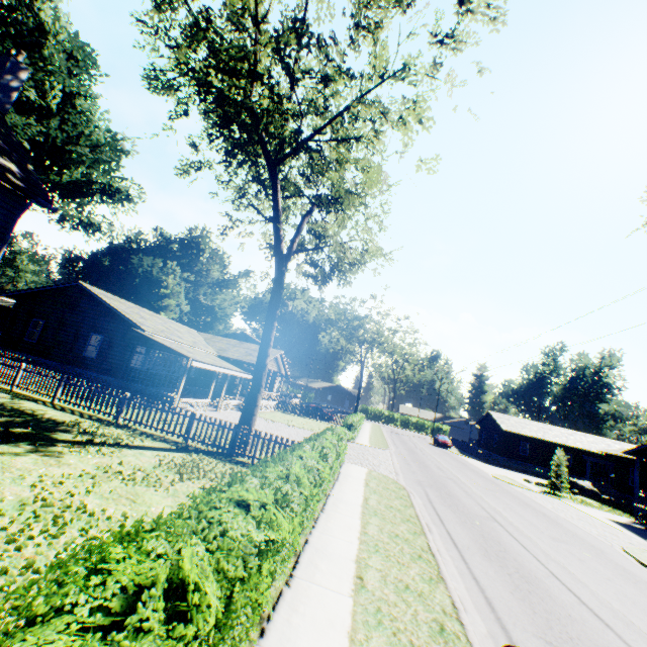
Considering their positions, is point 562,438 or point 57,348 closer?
point 57,348

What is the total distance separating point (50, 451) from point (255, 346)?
2618 cm

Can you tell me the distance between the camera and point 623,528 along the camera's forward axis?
1909 cm

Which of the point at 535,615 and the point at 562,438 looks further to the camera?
the point at 562,438

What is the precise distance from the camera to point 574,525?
645 inches

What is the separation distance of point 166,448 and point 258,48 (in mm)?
16262

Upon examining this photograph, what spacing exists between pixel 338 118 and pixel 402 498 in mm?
15199

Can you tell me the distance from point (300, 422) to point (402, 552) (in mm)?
26284

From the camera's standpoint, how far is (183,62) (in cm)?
1422

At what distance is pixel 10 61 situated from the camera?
11.4 meters

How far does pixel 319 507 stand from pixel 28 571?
6.78m

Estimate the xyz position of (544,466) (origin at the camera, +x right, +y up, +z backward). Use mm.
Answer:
(27910, -18074, -40875)

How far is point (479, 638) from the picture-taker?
5.59 metres

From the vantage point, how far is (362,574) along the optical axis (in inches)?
255

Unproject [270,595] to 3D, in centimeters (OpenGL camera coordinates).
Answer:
(-84, -433, -514)

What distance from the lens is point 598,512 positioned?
2297 centimetres

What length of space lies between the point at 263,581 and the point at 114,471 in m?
6.46

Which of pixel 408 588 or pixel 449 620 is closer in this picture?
pixel 449 620

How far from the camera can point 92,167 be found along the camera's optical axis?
4184 cm

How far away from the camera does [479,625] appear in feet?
19.6

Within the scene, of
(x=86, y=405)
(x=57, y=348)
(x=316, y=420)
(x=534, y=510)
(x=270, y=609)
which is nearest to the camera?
(x=270, y=609)

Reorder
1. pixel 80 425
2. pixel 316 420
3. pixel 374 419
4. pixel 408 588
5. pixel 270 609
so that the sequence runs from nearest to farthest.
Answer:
pixel 270 609, pixel 408 588, pixel 80 425, pixel 316 420, pixel 374 419

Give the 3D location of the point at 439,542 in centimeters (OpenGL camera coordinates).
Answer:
(343, -649, -959)
